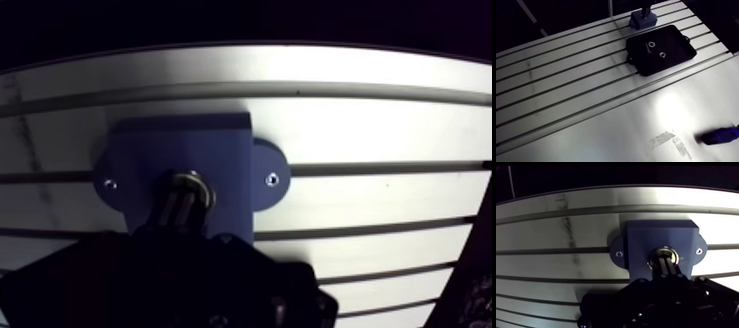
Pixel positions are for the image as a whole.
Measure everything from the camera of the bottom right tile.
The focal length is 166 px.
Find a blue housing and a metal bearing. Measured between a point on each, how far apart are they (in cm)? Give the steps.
Blue housing: at (642, 239), depth ~ 16.6 cm
Metal bearing: at (659, 252), depth ~ 17.0 cm
Difference across the image ~ 2.2 cm
Depth difference = 17.0 - 16.6 = 0.4 cm
Distance = sqrt(difference across the image**2 + depth difference**2) = sqrt(2.2**2 + 0.4**2) = 2.2 cm
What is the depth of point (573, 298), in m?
0.241
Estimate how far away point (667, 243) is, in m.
0.169
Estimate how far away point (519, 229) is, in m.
0.181
